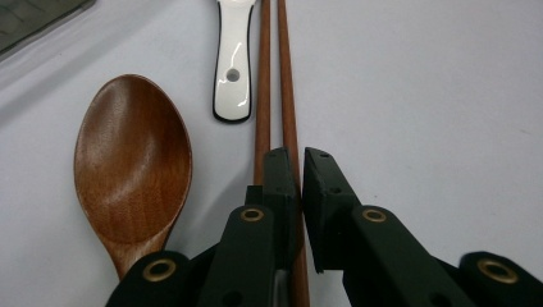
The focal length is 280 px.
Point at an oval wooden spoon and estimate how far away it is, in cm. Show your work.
Pixel: (131, 163)
Endpoints: (78, 199), (188, 140)
Size in the image = sqrt((188 - 78)^2 + (199 - 140)^2) = 125 px
True size: about 4.3 cm
Distance = focal length * true size / size in the image = 280 * 4.3 / 125 = 9.6 cm
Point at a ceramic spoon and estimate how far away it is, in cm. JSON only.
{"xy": [233, 60], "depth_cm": 12.8}
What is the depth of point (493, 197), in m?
0.124
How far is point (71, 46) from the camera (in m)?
0.138
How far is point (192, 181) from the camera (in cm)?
11.3
